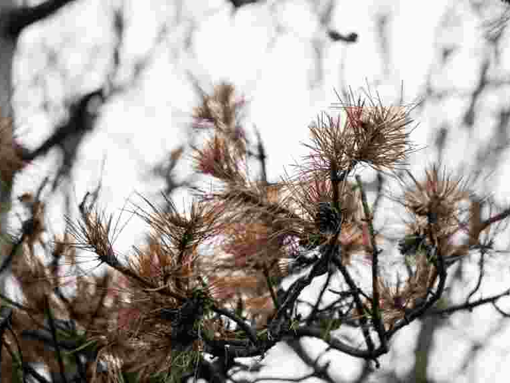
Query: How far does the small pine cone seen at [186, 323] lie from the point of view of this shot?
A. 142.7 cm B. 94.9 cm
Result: B
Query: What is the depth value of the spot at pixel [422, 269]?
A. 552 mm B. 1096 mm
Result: B
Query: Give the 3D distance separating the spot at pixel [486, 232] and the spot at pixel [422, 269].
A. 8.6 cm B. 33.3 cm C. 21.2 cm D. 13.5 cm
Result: A
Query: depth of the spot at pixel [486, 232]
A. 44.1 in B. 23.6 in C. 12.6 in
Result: A
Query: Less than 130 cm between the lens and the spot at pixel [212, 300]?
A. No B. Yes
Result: B
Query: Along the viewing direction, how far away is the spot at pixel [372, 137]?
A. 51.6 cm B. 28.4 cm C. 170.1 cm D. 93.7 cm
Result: D
